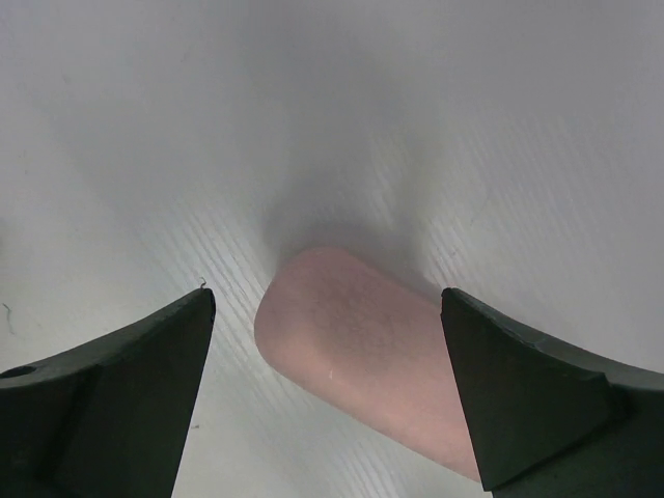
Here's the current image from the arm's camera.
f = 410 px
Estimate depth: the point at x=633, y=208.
Seen from the camera, the point at x=633, y=208 lies at a depth of 18.8 centimeters.
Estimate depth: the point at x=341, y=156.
Seen from the camera, the point at x=341, y=156 lies at a depth of 18.1 centimeters.
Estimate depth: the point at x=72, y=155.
Seen from the camera, the point at x=72, y=155 lies at a depth of 18.1 centimeters.
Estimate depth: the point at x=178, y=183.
Seen from the camera, the point at x=178, y=183 lies at a depth of 18.5 centimeters.
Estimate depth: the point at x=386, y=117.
Seen from the camera, the point at x=386, y=117 lies at a depth of 17.7 centimeters.
